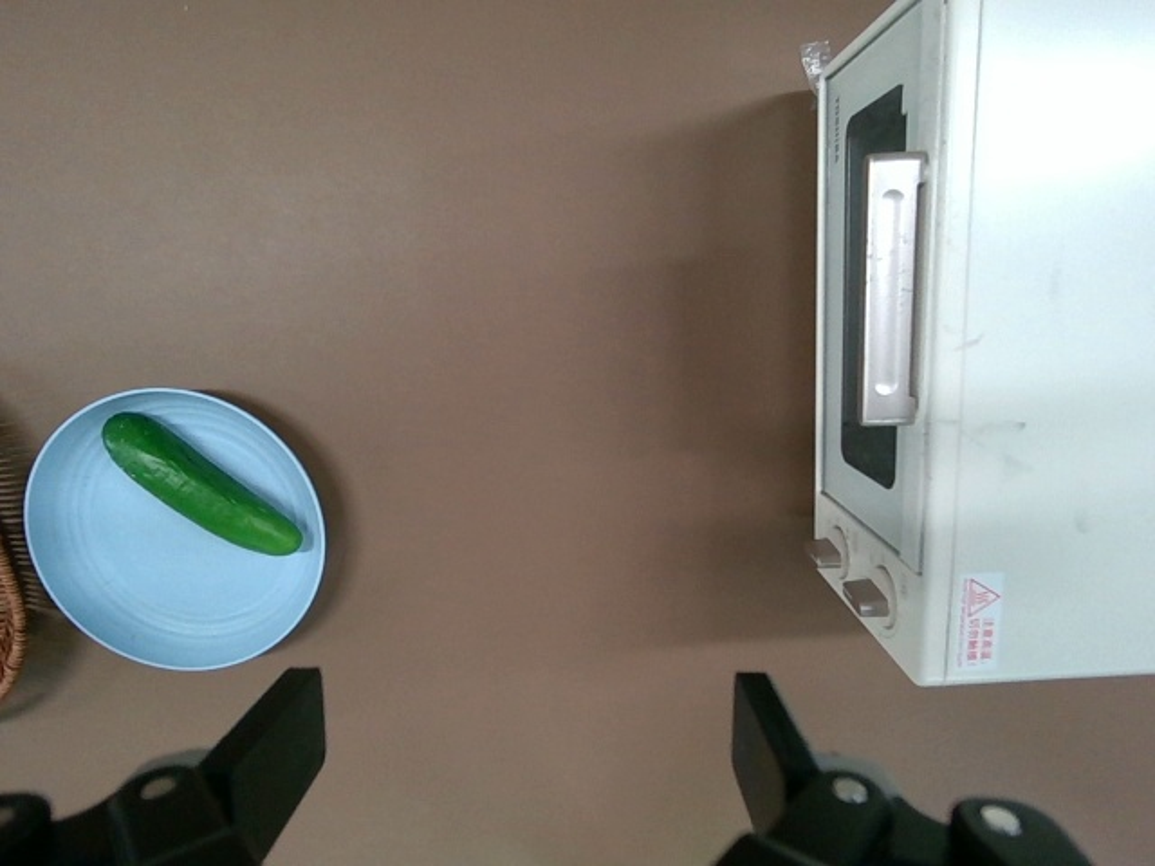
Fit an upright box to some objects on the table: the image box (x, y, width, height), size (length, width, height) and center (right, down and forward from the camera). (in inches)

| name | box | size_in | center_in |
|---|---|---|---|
| light blue plate | [25, 390, 300, 281] | [8.8, 8.5, 0.9] | [-12.3, 3.1, 21.5] |

